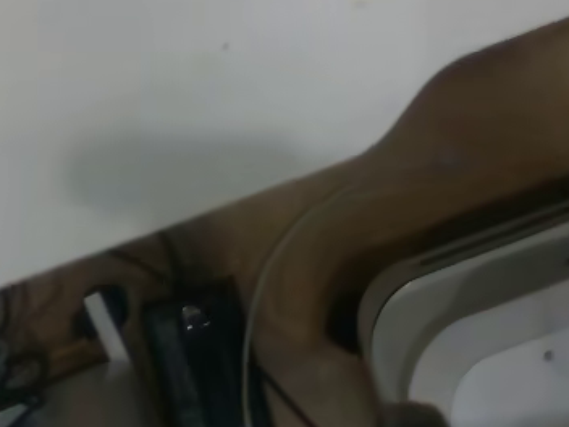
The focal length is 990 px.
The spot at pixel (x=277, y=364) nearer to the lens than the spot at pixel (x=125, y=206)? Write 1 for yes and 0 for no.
0

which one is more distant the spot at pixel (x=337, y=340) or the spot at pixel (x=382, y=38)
spot at pixel (x=337, y=340)

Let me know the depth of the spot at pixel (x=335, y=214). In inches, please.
49.9

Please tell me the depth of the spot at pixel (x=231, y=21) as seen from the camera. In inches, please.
16.6

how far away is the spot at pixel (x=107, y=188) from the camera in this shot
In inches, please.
16.8

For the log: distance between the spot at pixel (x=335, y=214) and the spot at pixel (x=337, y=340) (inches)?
6.5

